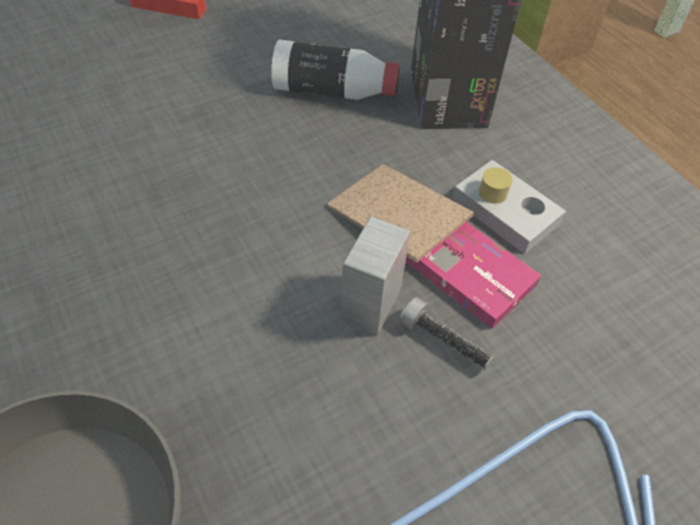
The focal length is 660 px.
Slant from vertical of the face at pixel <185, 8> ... 1 deg
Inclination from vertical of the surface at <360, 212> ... 80 deg
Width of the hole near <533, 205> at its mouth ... 2 centimeters
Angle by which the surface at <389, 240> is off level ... 0 deg
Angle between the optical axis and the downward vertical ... 37 deg
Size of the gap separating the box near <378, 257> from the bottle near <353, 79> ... 19 centimeters
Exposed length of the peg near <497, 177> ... 2 centimeters
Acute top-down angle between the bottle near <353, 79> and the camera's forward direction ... 83 deg
